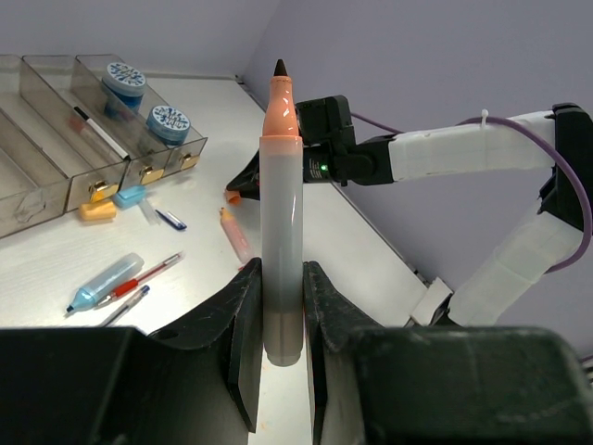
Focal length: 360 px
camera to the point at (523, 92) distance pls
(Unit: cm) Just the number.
64.8
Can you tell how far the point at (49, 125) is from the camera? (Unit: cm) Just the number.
51.9
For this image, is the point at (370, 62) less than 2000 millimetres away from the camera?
Yes.
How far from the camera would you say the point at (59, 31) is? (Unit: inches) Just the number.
23.0
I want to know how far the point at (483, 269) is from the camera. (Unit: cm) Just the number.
48.0
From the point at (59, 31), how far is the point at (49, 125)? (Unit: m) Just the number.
0.186
